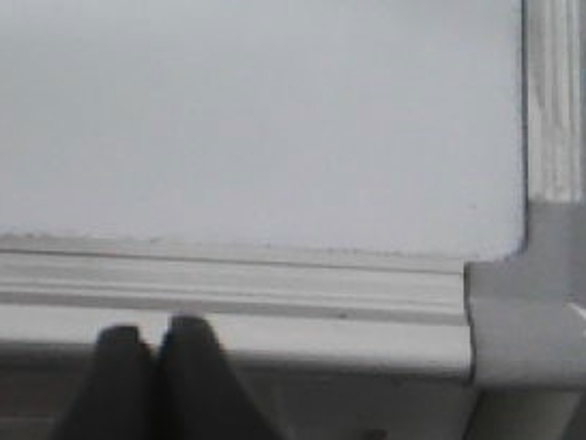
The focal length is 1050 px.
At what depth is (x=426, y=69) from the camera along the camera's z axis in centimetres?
18.8

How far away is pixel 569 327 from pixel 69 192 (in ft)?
0.28

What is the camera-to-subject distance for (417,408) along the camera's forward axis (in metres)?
0.20

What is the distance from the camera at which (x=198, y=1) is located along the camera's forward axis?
183 mm

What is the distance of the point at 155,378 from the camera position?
0.10m

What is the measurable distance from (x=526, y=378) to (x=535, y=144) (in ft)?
0.13

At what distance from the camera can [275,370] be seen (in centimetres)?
17.8

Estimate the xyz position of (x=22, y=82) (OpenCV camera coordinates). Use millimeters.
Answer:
(-47, -24, 177)

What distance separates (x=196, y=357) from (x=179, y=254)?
73 millimetres

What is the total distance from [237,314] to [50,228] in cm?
3.4

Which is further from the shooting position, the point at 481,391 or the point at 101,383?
the point at 481,391

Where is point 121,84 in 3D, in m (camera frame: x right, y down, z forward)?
(-0.030, -0.023, 0.179)

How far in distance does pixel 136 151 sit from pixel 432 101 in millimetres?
53

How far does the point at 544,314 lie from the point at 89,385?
4.12 inches

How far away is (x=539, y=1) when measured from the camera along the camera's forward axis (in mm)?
191

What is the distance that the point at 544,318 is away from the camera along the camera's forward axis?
18.4 cm

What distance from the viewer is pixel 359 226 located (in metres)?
0.18

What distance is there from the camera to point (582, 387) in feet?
0.61

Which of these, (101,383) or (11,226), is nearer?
(101,383)

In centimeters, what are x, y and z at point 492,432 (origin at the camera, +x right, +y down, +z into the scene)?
(3.6, 3.9, 20.8)

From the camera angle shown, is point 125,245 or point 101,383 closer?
point 101,383
